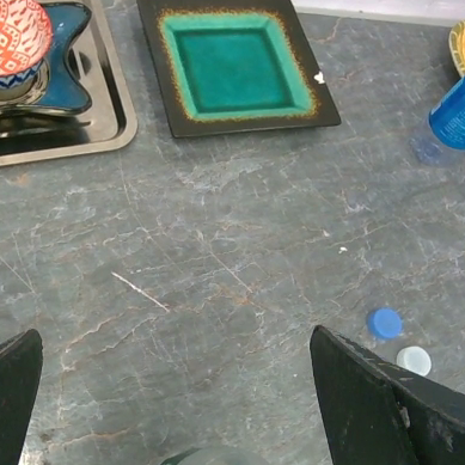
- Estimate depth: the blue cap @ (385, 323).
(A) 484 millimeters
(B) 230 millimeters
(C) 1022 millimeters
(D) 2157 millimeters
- (A)
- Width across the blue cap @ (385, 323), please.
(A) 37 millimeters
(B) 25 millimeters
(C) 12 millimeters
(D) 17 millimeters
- (A)
